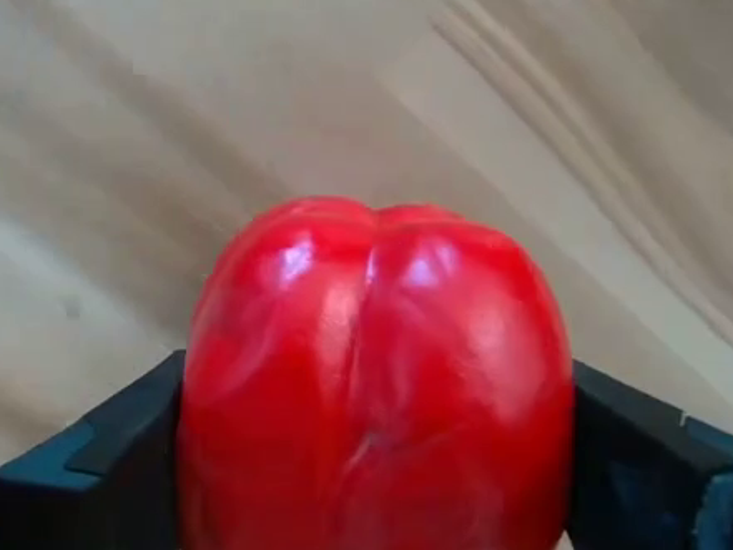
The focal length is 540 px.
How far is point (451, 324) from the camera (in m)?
0.078
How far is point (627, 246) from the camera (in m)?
0.151
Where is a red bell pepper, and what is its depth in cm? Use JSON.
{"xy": [373, 456], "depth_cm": 7.7}
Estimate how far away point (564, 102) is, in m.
0.139
